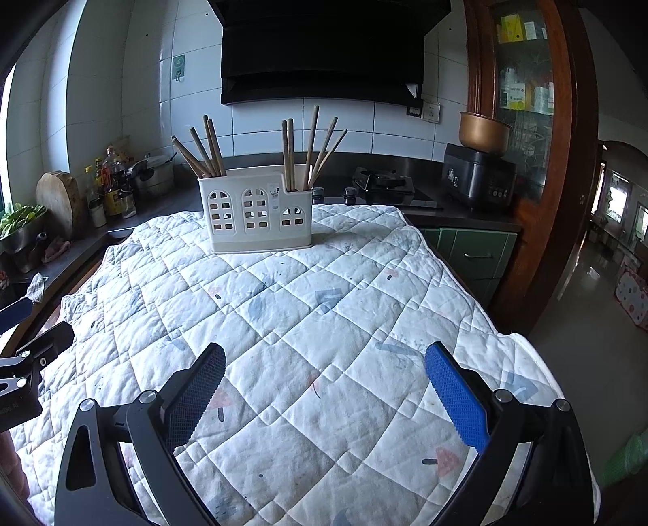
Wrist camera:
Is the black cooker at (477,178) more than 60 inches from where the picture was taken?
No

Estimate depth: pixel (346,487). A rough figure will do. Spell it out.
Five inches

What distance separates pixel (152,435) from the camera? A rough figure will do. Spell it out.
Two inches

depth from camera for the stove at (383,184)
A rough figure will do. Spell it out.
Thirty-five inches

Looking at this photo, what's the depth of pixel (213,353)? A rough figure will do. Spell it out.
Four inches

